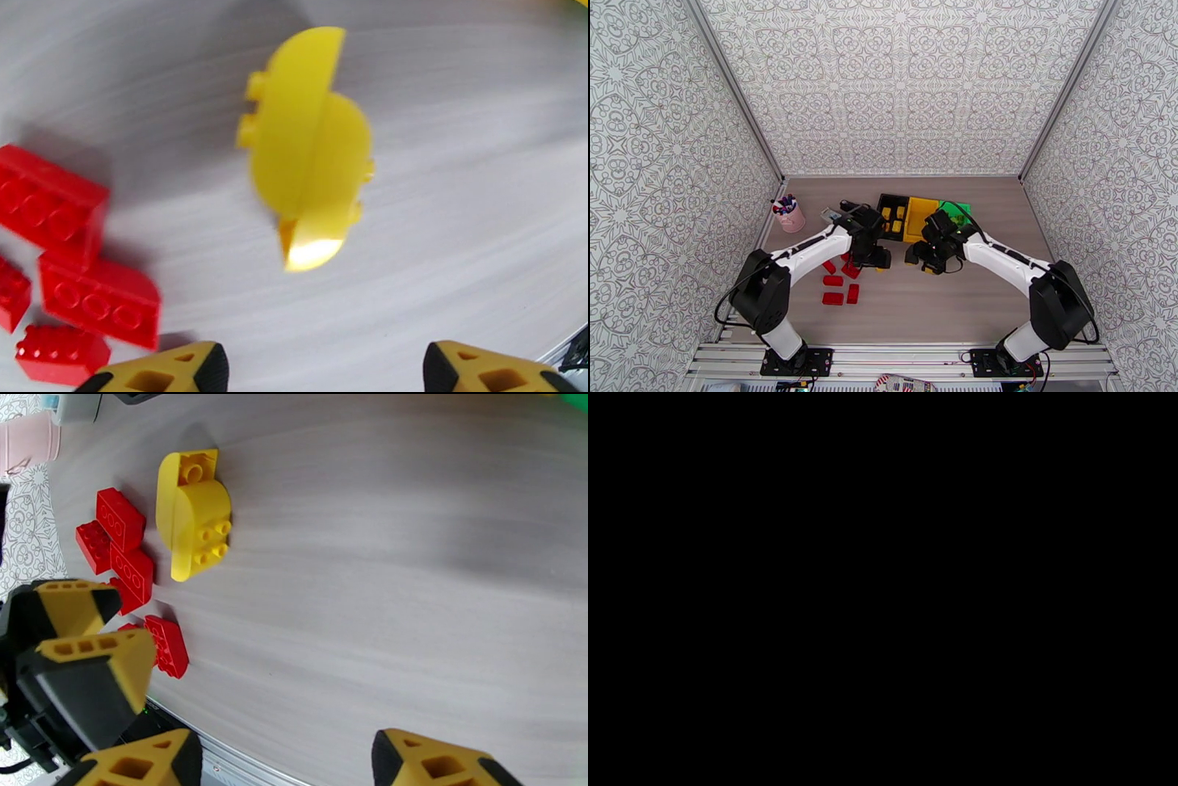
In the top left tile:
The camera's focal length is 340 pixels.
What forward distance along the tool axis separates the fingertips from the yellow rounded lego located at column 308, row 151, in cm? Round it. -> 4
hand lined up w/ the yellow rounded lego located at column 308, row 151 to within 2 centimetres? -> No
